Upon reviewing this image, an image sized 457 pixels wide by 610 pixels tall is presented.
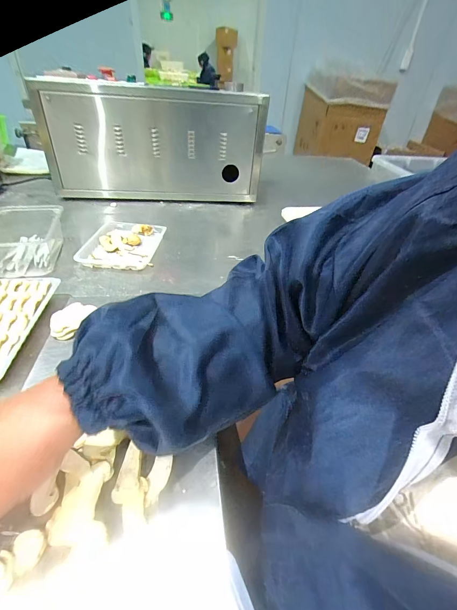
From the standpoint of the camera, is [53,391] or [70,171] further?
[70,171]

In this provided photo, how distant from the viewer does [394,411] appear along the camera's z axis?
17.0cm

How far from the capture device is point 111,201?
80.0 cm

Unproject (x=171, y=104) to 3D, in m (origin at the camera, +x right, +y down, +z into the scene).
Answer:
(-0.130, -0.460, 0.690)

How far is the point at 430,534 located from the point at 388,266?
0.148 metres

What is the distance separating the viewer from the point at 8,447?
17.7 centimetres

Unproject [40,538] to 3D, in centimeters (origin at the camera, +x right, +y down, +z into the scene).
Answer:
(-14.3, 17.7, 22.9)

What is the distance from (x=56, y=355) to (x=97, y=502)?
193 millimetres

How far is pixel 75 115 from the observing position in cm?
68.3

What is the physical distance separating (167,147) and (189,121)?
0.267ft

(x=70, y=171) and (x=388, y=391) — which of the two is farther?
(x=70, y=171)

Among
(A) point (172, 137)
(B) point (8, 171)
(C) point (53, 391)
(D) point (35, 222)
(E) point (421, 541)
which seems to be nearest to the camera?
(E) point (421, 541)

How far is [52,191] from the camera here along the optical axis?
0.816m

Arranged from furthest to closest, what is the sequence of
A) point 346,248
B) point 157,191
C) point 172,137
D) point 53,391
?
point 157,191 > point 172,137 > point 346,248 > point 53,391

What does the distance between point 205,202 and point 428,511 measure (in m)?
0.822

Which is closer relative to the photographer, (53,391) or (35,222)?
(53,391)

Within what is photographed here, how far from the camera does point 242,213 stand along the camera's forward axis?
84.3 cm

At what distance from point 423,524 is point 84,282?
1.706 ft

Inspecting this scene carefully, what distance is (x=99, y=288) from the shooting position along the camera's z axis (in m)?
0.502

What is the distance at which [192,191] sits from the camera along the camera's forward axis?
83.7cm

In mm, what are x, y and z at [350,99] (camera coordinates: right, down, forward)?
(741, -1245, 1822)

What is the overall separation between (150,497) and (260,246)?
546 millimetres

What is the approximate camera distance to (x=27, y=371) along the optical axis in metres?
0.349
